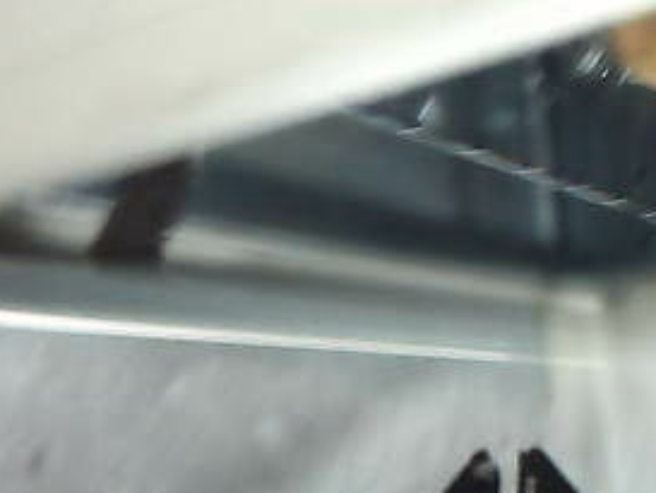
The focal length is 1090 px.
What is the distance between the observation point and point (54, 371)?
0.881ft

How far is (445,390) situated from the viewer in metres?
0.38

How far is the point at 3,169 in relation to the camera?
136 millimetres

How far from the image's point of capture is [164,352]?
293mm

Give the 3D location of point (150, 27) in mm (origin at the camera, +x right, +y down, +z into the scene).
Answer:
(-18, -22, 116)

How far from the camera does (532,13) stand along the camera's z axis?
0.09m

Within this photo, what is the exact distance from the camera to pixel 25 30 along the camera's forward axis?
0.13m

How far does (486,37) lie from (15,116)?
2.36 inches

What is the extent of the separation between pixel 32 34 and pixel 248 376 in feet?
0.63

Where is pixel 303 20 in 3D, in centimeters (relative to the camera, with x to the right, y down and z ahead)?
(-0.2, -2.1, 10.3)

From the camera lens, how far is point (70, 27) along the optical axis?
0.12 meters

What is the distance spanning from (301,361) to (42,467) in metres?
0.09

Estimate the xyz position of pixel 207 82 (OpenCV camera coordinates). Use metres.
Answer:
(-0.012, -0.016, 0.113)

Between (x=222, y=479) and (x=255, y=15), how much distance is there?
0.21 m

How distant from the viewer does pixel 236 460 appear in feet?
0.99

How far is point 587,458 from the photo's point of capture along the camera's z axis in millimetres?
444

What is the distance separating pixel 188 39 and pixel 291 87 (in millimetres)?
12
